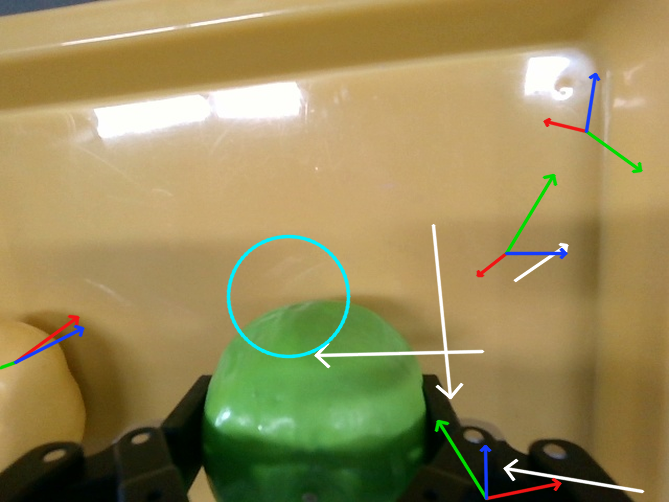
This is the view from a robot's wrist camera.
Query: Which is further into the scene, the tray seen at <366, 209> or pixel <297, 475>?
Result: The tray seen at <366, 209>
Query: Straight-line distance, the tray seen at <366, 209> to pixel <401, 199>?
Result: 1.5 cm
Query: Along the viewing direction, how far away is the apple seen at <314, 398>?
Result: 11.3 cm
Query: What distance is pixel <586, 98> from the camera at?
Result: 14.4 cm
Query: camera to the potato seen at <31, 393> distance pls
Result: 15.9 cm
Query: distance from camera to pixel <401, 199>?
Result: 16.0 cm
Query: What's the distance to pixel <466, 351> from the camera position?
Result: 17.0 cm
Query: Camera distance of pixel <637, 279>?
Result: 14.3 cm
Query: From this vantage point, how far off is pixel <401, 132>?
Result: 15.5 cm
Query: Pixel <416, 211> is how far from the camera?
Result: 16.1 cm
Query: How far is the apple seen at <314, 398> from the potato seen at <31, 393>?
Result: 12.4 cm
